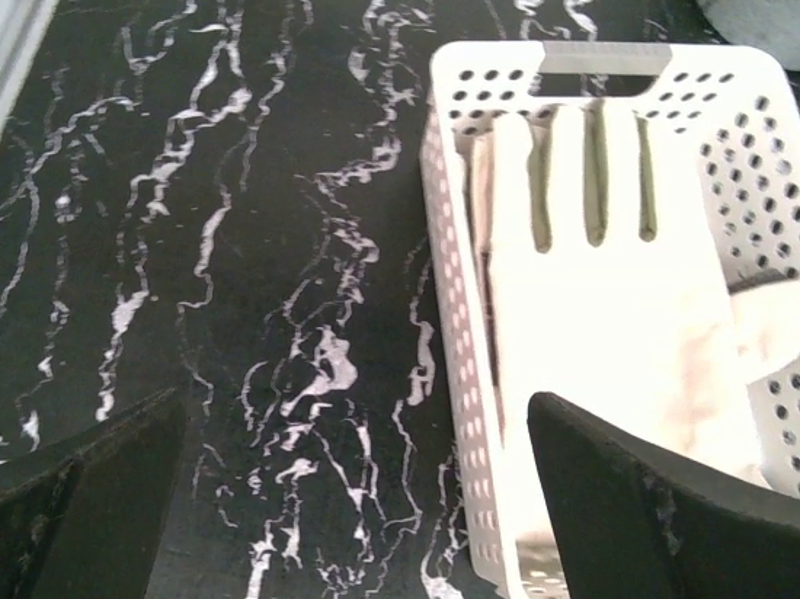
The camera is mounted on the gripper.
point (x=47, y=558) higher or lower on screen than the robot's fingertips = lower
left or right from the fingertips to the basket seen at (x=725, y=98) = right
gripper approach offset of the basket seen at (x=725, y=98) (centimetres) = 25.8
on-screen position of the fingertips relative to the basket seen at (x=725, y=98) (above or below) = below
